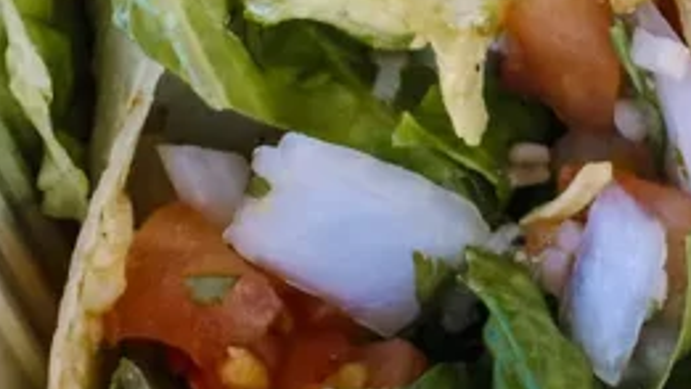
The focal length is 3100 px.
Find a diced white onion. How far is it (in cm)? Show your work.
Position in the image: (350, 228)
Opposite edges: (247, 197), (488, 242)
Span in the image = √((488 - 247)² + (242 - 197)²) = 245 px
Actual span ≈ 2.4 cm
Distance from the camera = focal length × actual span / span in the image = 3100 × 2.4 / 245 = 30.4 cm
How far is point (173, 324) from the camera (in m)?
0.299
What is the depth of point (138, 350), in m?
0.301
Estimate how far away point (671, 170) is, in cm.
30.4
